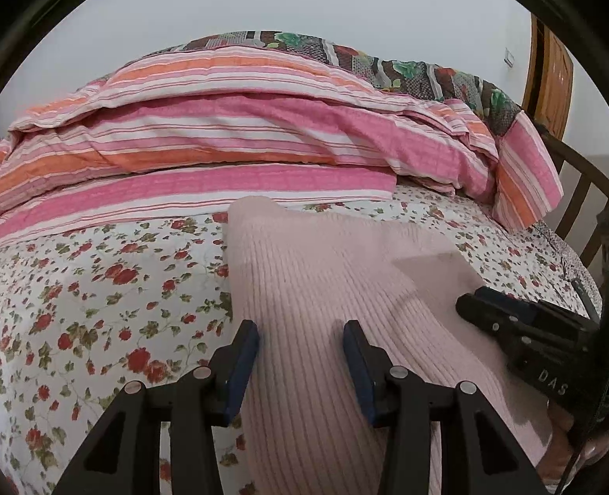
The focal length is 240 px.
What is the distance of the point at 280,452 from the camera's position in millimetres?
73

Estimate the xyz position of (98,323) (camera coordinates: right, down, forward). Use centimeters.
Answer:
(-16.4, 5.6, 13.1)

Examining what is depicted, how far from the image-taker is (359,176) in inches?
14.97

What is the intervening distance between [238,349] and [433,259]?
0.183m

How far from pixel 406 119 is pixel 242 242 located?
385mm

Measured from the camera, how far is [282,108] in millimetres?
303

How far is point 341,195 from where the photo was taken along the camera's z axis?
1.125 feet

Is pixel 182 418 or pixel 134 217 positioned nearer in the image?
pixel 182 418

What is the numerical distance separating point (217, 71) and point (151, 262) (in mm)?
275

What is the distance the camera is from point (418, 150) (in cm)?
37.5

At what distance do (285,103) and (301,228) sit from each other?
21.5 cm

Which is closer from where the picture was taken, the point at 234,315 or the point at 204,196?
the point at 234,315

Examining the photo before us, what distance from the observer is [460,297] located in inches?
5.74

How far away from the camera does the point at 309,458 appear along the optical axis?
0.070 meters

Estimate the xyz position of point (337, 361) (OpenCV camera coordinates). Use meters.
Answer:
(0.017, 0.055, 0.108)

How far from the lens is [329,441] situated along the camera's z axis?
76 mm

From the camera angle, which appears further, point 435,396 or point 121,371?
point 121,371
